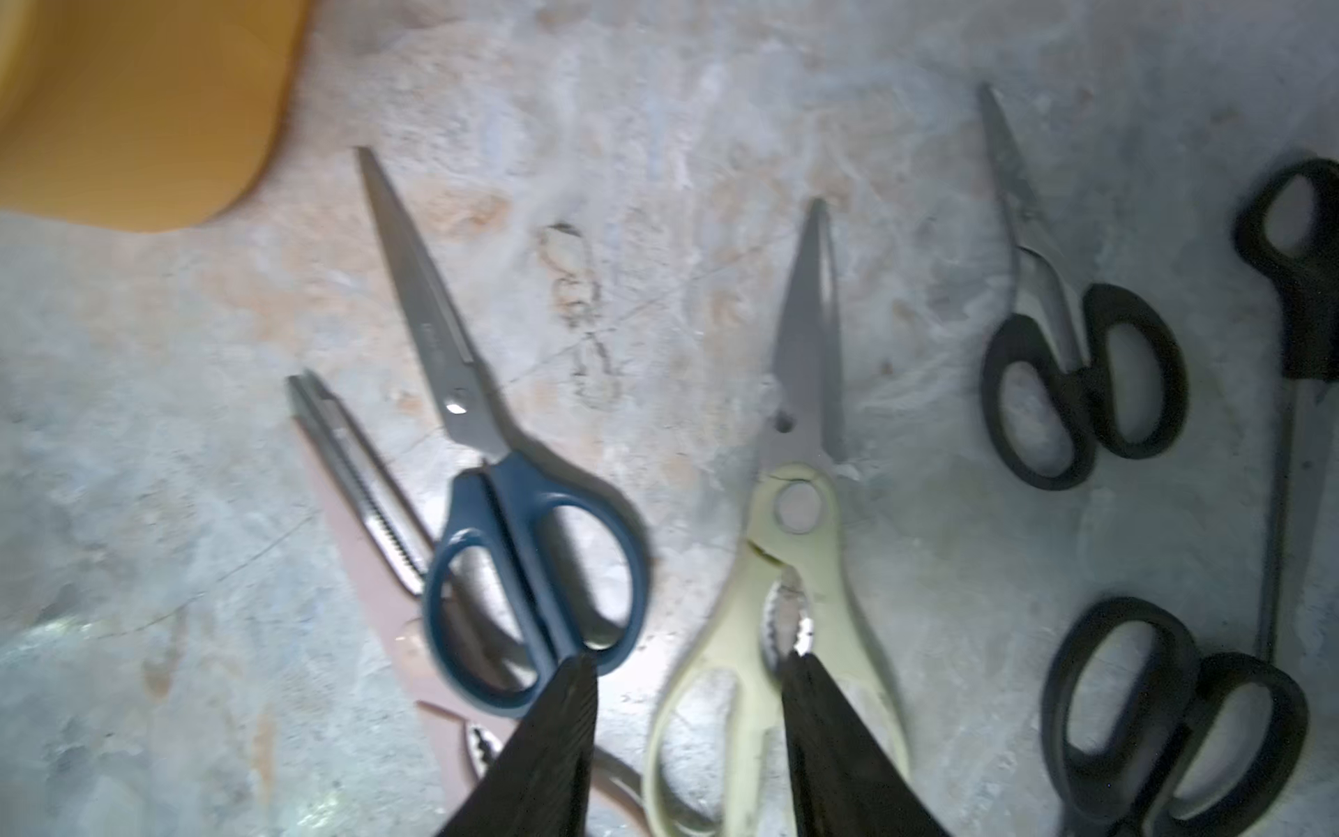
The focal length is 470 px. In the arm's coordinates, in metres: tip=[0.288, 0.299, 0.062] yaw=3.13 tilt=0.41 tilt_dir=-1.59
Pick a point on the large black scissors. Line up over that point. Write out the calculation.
Large black scissors: pixel (1113, 786)
Spot straight below the gripper: (681, 569)
Offset right in the picture ≈ 0.136 m
Offset up in the picture ≈ -0.060 m
Picture right, in the arm's axes = (cos(yaw), sin(yaw)) = (cos(3.13), sin(3.13)) = (-1.000, 0.012)
Picture up, in the arm's axes = (-sin(yaw), cos(yaw)) = (-0.012, -1.000)
Move = offset right * picture right + offset up * picture up = 0.136 * (-1.000, 0.012) + (-0.060) * (-0.012, -1.000) = (-0.135, 0.062) m
New position = tip + move = (0.288, 0.299) + (-0.135, 0.062) = (0.153, 0.361) m
Distance to move = sqrt((-0.135)^2 + 0.062^2) = 0.149 m
Lined up already (within 0.02 m)? 0.149 >= 0.02, so no
